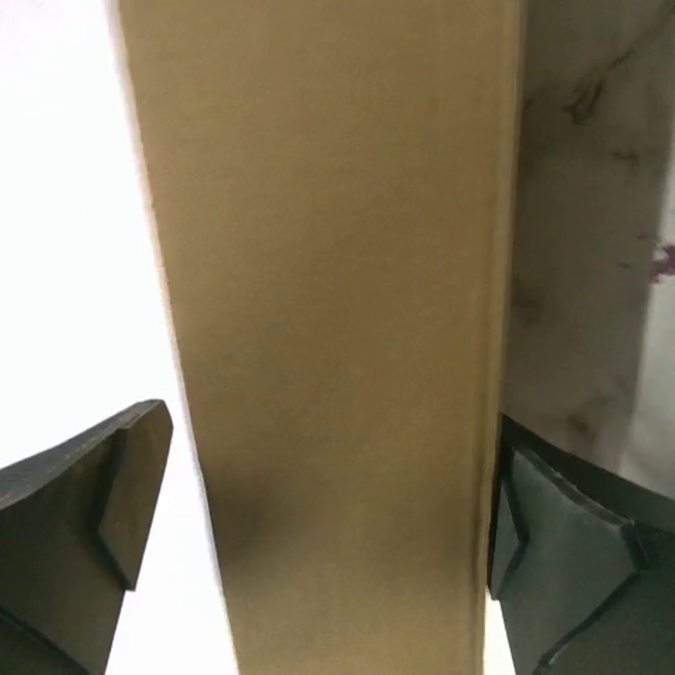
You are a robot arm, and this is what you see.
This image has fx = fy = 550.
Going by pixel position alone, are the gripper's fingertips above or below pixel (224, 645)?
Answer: above
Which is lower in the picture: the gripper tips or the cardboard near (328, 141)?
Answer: the gripper tips
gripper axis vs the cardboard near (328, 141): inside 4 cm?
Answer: nope
